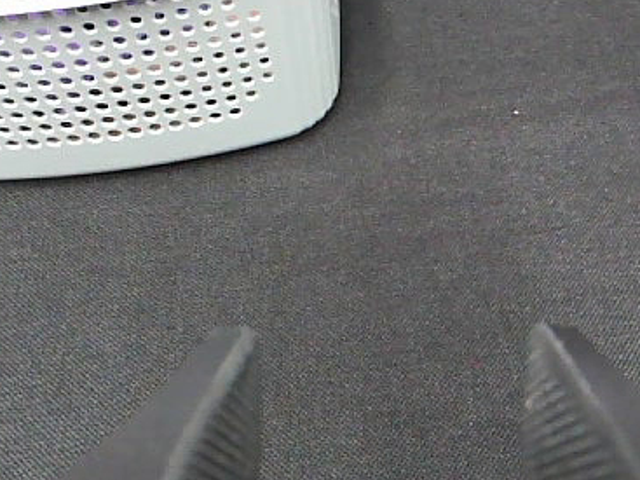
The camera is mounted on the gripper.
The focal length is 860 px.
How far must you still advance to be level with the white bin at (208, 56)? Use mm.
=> 296 mm
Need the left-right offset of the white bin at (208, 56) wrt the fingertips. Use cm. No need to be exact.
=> 8 cm to the left
